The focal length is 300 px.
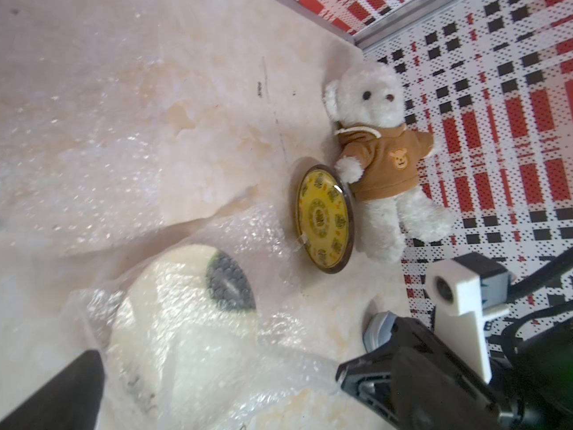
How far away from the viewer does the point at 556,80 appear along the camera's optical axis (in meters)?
0.55

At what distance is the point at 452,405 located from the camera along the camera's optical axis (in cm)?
7.6

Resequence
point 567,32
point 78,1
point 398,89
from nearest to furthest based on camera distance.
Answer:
point 78,1 < point 398,89 < point 567,32

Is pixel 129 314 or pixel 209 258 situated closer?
pixel 129 314

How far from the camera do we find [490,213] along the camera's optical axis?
63.2 centimetres

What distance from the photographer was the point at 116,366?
0.22 metres

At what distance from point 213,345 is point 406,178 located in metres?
0.40

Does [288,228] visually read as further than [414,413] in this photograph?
Yes

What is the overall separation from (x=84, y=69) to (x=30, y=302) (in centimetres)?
17.6

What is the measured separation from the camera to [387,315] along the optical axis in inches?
20.77

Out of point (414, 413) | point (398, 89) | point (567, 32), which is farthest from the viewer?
point (567, 32)

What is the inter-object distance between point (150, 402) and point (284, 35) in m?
0.48

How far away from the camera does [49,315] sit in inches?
7.50

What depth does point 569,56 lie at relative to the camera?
54.2cm

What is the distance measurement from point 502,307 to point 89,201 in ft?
1.08

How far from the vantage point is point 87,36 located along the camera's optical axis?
0.23 meters

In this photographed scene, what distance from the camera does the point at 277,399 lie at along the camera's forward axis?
35.1cm

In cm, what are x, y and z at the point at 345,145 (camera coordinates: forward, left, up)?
(53.8, -9.9, 11.6)

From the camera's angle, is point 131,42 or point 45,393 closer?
point 45,393

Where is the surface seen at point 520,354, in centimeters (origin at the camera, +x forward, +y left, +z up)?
(30.0, -20.3, -11.4)

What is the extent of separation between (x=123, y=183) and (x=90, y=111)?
0.203 ft

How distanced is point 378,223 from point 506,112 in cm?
32.4

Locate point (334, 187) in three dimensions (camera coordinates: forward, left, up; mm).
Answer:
(488, -72, 42)
